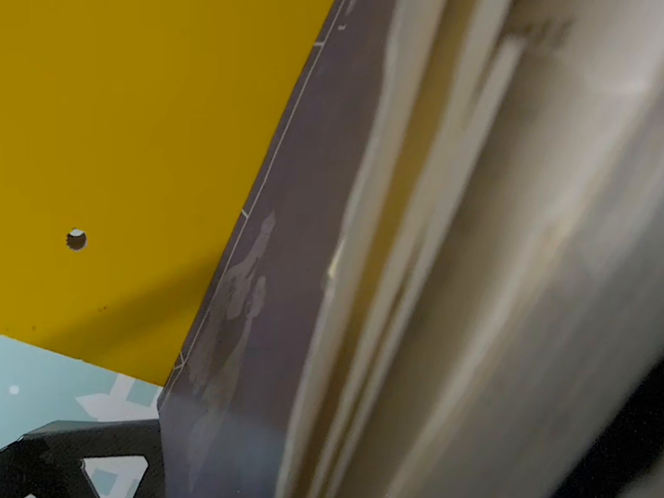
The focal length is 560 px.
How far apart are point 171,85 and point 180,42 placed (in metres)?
0.011

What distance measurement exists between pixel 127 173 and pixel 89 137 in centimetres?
1.5

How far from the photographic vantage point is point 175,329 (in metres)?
0.177

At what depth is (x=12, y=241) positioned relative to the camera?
0.146 metres

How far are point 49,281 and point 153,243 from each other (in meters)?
0.034

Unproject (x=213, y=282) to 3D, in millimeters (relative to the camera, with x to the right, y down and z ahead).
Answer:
(-38, 10, 173)

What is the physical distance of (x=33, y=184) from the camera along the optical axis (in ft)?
0.475

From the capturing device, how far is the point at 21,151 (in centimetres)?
14.1

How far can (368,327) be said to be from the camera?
0.071 metres

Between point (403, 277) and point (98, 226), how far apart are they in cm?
11.5

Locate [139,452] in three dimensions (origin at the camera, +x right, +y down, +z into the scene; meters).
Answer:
(-0.067, 0.066, 0.183)

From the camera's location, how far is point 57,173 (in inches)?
5.79

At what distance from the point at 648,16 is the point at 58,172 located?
137 millimetres

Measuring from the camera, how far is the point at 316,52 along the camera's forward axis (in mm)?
162

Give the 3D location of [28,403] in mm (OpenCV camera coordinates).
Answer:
(-324, 156, 537)

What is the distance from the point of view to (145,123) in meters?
0.154

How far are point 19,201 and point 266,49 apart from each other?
0.082m

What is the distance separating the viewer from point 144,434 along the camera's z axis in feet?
0.598
